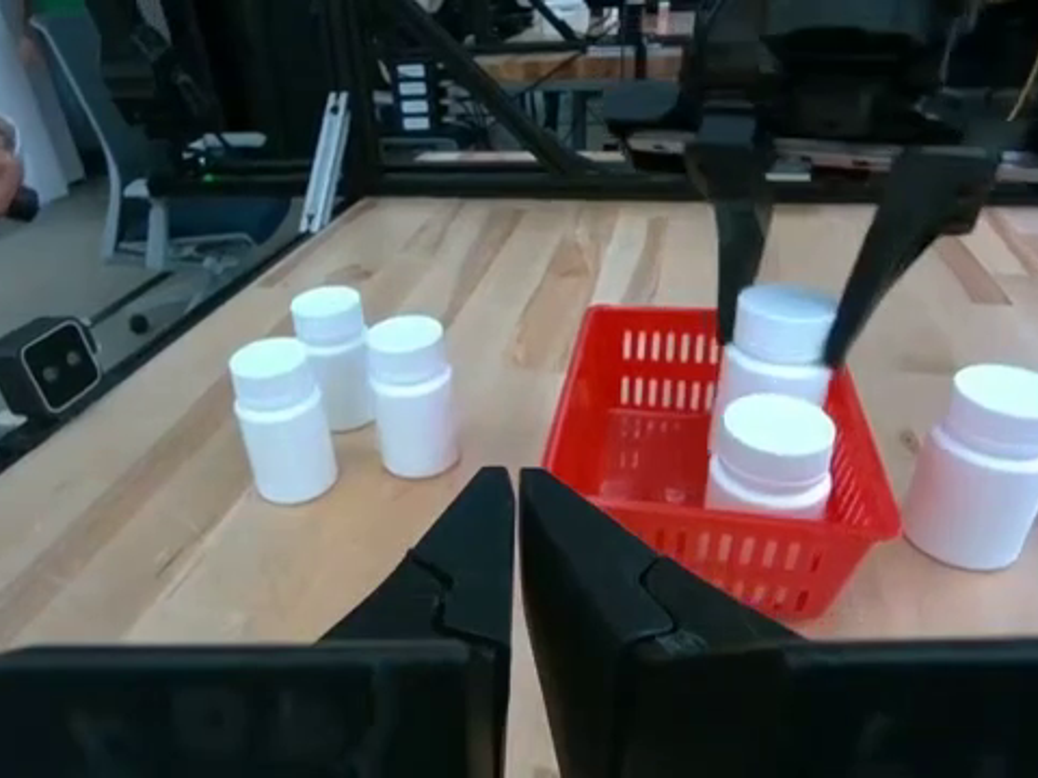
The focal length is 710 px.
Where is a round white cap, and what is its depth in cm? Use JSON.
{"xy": [783, 314], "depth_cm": 26.0}
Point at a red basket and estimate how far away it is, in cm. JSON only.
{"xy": [630, 424], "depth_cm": 36.2}
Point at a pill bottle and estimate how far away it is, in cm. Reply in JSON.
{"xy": [775, 433], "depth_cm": 23.5}
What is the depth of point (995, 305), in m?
0.446
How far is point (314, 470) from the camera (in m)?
0.328
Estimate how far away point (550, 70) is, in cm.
160.6
